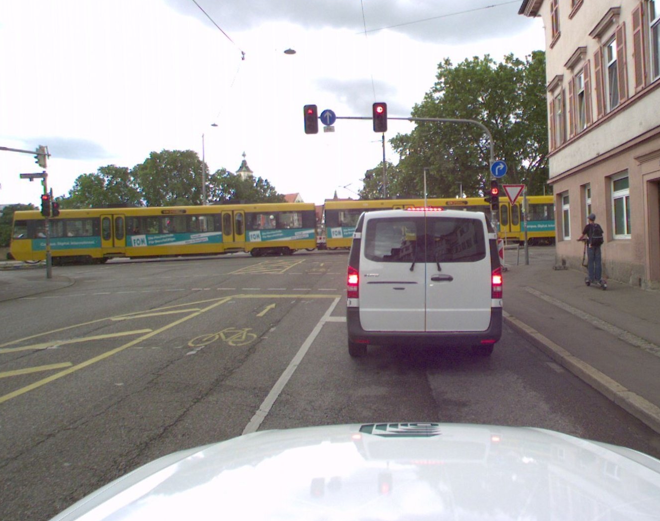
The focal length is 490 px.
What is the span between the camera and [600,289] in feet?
36.6

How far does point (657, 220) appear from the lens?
10339mm

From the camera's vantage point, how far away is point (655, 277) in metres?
10.4

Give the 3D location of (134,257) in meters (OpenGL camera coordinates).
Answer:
(-11.92, 0.29, -32.26)

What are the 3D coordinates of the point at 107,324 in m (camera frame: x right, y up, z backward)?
(-3.85, -1.09, -9.28)

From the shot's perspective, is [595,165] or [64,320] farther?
[595,165]

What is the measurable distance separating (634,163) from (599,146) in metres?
2.43

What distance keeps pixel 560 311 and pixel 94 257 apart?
2988cm

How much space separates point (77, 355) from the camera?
6.94m

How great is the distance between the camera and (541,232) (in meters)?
31.5

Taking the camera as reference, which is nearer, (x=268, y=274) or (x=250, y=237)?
(x=268, y=274)

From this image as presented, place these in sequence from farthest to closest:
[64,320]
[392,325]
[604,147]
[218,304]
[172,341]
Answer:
1. [604,147]
2. [218,304]
3. [64,320]
4. [172,341]
5. [392,325]

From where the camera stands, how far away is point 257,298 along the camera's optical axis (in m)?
12.0

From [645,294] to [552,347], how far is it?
18.1ft

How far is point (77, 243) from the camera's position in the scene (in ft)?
105

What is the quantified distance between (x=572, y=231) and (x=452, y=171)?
25.8 metres

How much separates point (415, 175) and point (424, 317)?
147 feet

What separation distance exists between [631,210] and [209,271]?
15986 mm

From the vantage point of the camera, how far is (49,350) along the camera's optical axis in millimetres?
7290

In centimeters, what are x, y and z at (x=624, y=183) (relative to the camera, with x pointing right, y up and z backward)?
(802, 205, -1218)

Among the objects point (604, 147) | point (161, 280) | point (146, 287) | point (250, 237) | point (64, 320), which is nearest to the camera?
point (64, 320)

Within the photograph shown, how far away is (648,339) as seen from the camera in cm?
627

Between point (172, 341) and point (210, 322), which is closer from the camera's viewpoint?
point (172, 341)
